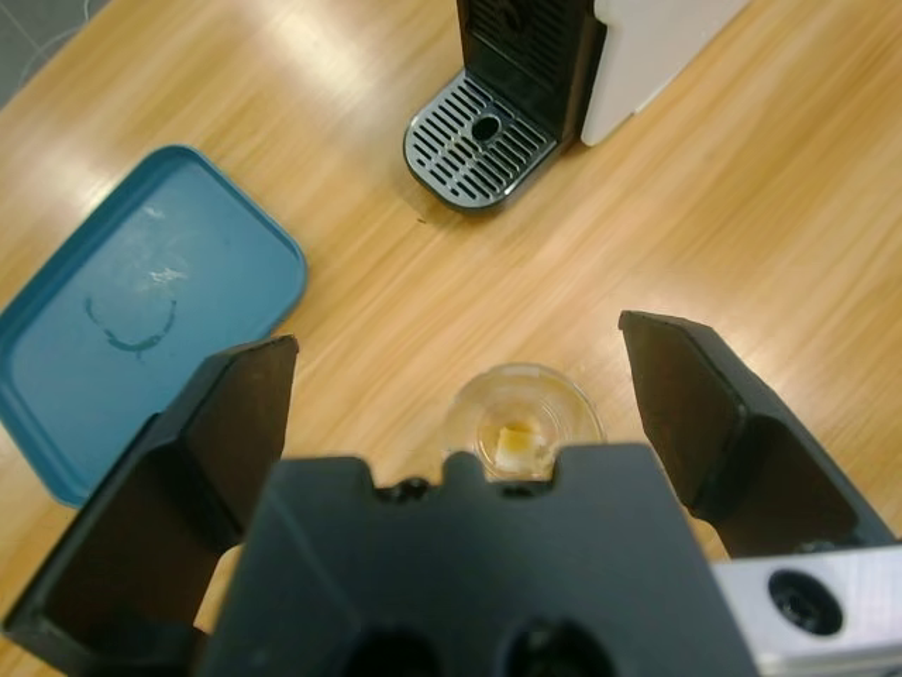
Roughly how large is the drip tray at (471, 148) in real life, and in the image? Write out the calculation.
Actual span ≈ 7.3 cm
Opposite edges: (435, 194), (507, 105)
Span in pixels = √((507 − 435)² + (194 − 105)²) = 114 px
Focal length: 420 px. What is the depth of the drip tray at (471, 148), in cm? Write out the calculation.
Depth = focal length × actual span ÷ span in pixels = 420 × 7.3 ÷ 114 = 26.9 cm
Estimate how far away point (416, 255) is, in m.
0.288
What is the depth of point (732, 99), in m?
0.279
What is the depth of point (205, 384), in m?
0.084
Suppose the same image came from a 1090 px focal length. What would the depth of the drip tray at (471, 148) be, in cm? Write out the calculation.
Depth = focal length × actual span ÷ span in pixels = 1090 × 7.3 ÷ 114 = 69.8 cm
